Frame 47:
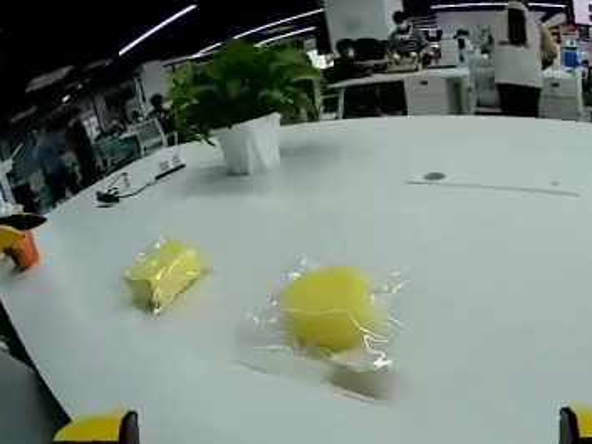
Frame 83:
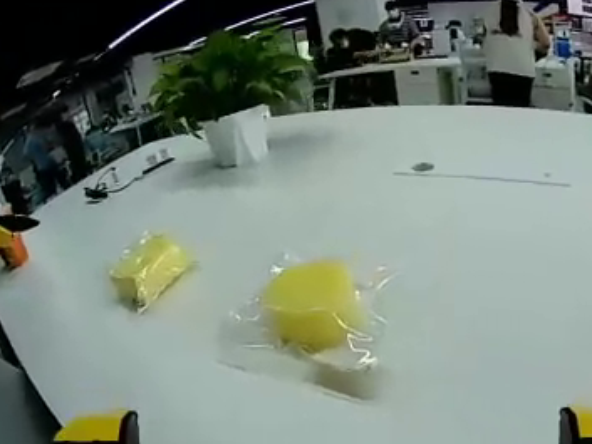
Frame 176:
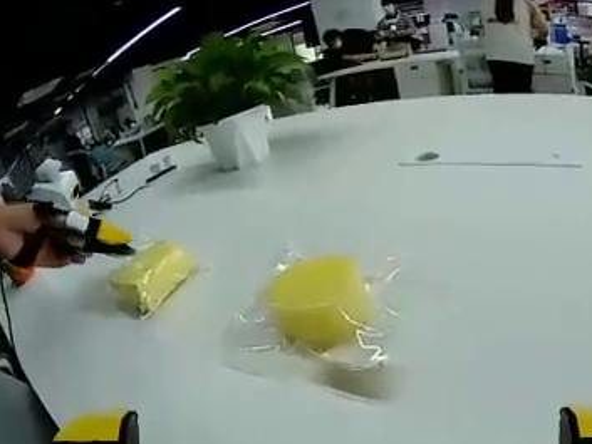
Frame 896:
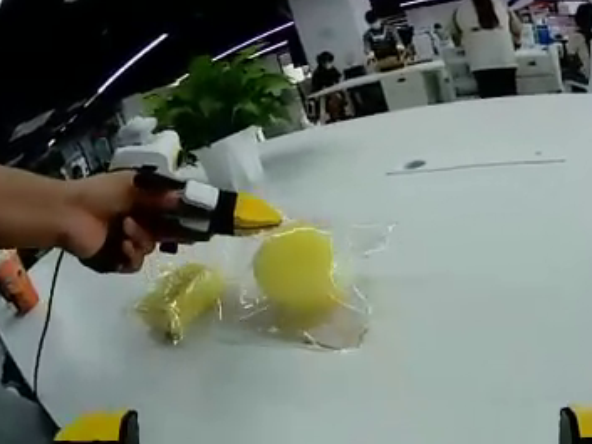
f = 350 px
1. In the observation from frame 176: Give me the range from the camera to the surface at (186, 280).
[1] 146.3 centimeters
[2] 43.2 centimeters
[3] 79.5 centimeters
[2] 43.2 centimeters
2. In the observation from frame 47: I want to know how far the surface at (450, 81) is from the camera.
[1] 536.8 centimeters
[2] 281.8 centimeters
[2] 281.8 centimeters
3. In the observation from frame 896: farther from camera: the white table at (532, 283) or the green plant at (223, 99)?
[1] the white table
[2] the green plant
[2] the green plant
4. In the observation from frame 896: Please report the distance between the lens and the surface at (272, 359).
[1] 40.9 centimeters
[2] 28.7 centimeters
[2] 28.7 centimeters
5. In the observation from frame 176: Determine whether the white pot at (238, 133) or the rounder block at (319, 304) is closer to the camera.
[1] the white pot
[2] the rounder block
[2] the rounder block
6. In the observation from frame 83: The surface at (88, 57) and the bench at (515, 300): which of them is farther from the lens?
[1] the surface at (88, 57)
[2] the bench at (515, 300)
[1] the surface at (88, 57)
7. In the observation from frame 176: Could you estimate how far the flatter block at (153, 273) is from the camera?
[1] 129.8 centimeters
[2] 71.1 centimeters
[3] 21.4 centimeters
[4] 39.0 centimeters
[4] 39.0 centimeters
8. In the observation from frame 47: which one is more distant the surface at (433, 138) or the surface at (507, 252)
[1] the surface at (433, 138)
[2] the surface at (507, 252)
[1] the surface at (433, 138)
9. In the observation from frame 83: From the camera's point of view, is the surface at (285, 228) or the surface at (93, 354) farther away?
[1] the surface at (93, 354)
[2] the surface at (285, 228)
[2] the surface at (285, 228)
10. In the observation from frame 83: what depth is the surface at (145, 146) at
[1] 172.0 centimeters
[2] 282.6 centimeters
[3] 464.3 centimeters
[1] 172.0 centimeters
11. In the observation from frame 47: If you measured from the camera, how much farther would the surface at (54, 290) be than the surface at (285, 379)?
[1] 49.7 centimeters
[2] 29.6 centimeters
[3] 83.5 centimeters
[2] 29.6 centimeters
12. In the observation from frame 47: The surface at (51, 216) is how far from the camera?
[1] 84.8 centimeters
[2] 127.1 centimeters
[2] 127.1 centimeters
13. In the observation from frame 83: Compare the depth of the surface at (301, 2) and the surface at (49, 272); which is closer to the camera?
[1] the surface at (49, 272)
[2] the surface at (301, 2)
[1] the surface at (49, 272)
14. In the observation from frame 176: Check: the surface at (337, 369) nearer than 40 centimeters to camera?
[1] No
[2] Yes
[2] Yes
